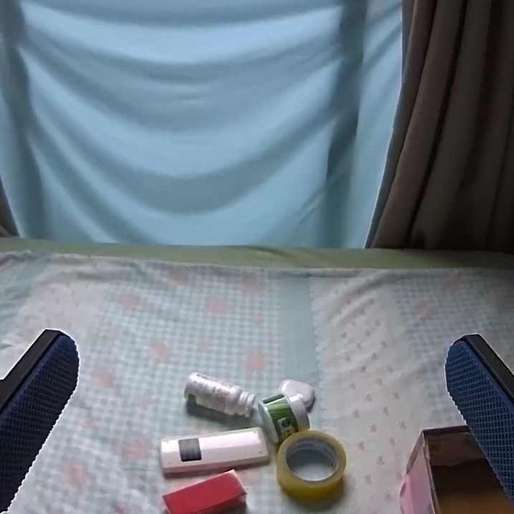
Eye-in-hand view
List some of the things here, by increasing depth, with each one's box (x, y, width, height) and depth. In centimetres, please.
yellow tape roll: [276, 430, 71, 70]; 56.5 cm
white bottle: [184, 372, 72, 45]; 62.6 cm

